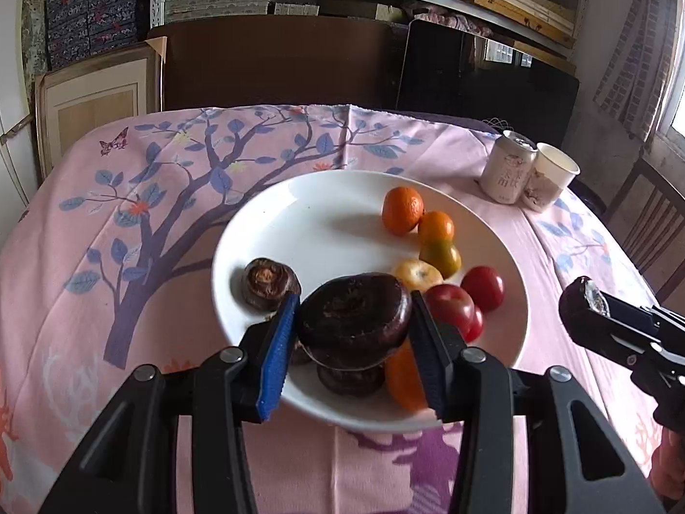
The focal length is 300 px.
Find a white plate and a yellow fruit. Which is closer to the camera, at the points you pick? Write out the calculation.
White plate: pixel (319, 224), depth ≈ 28.6 cm
Yellow fruit: pixel (443, 255), depth ≈ 23.8 cm
Depths: 23.8 < 28.6
Closer: yellow fruit
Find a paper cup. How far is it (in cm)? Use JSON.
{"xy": [553, 172], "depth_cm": 32.8}
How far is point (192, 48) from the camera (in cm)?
79.7
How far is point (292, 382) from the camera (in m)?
0.159
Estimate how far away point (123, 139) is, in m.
0.362
